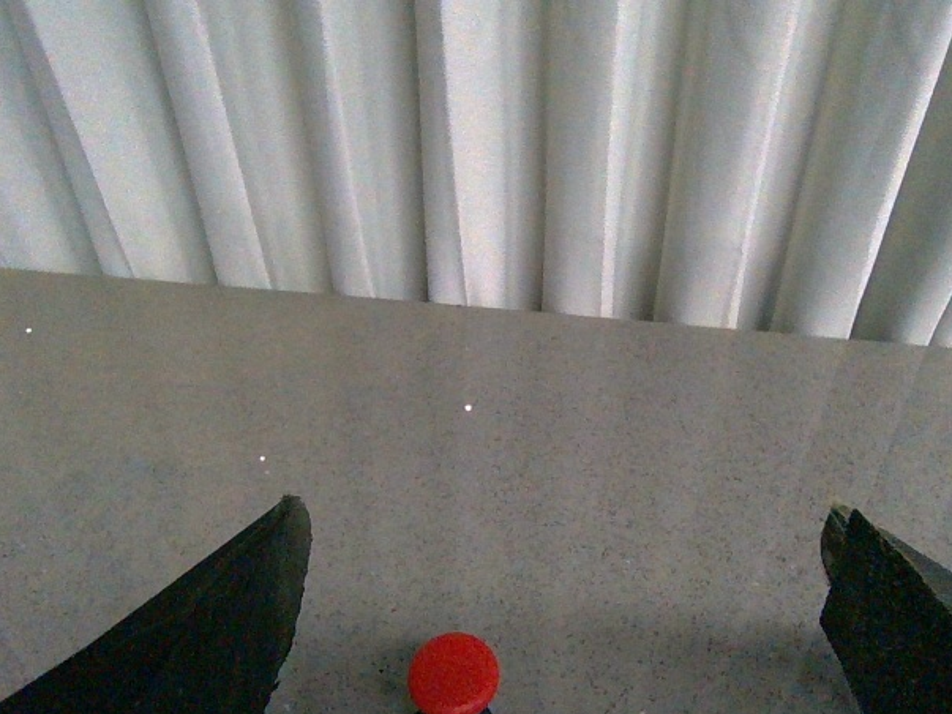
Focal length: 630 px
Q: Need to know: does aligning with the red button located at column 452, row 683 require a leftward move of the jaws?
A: Yep.
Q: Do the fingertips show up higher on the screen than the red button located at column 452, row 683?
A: Yep.
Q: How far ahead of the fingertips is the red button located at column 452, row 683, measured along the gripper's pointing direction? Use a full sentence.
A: Along where the gripper points, the separation between its tips and the red button located at column 452, row 683 is 8.5 centimetres.
